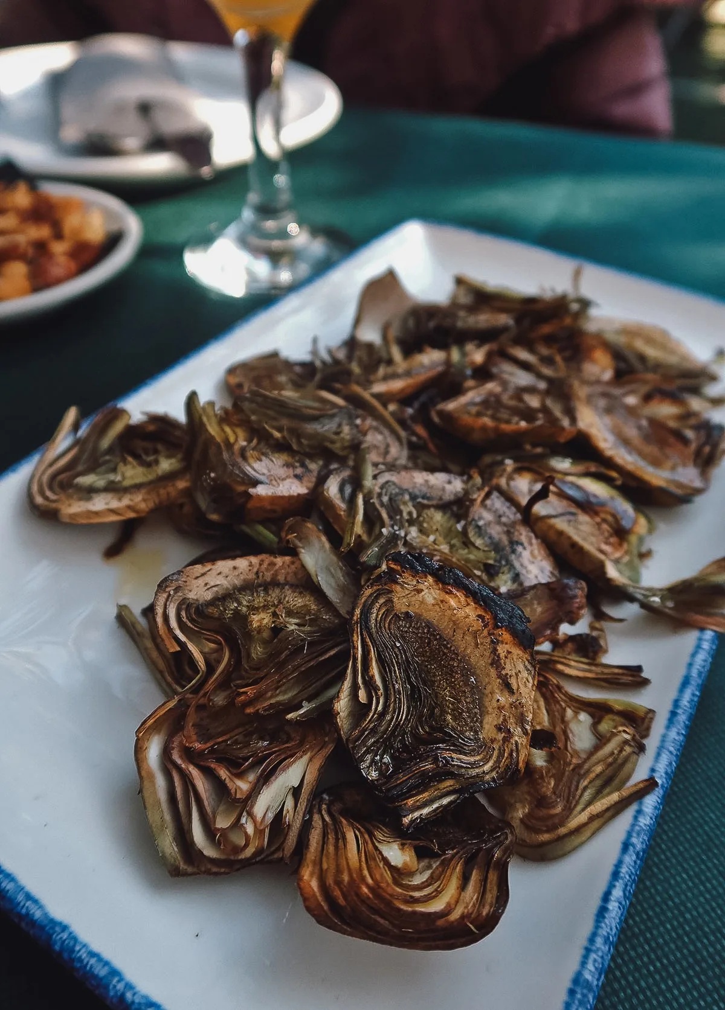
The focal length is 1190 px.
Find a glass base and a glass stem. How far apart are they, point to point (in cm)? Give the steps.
Glass base: pixel (259, 259), depth ≈ 45.0 cm
Glass stem: pixel (266, 143), depth ≈ 44.9 cm
Offset in the image plane ≈ 4.4 cm
Depth offset = 45.0 − 44.9 = 0.1 cm
Total distance = √(offset in the image plane² + depth offset²) = √(4.4² + 0.1²) = 4.4 cm
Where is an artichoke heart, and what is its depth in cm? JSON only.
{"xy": [435, 686], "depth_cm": 27.6}
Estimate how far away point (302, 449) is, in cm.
32.4
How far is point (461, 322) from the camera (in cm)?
37.2
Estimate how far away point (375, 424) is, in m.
0.336
